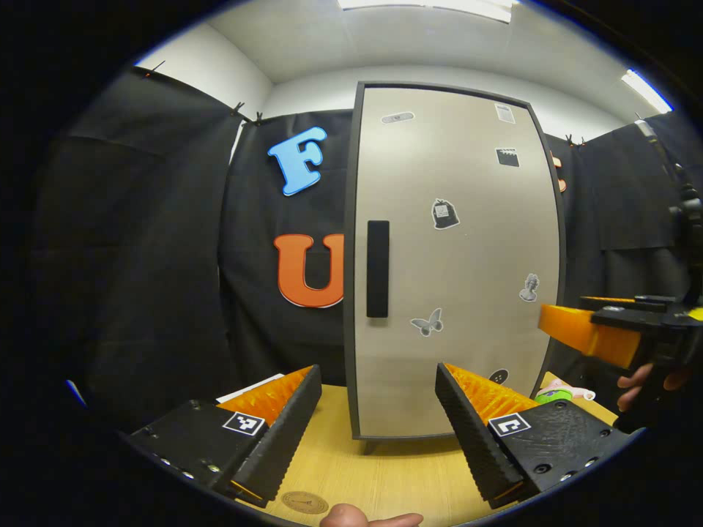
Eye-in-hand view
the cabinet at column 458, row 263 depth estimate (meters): 0.321
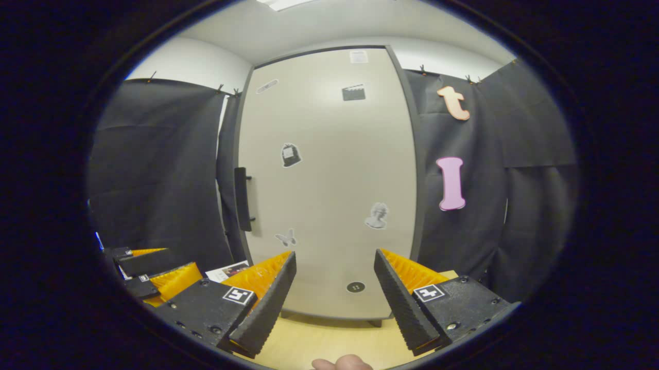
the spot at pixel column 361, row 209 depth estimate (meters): 0.290
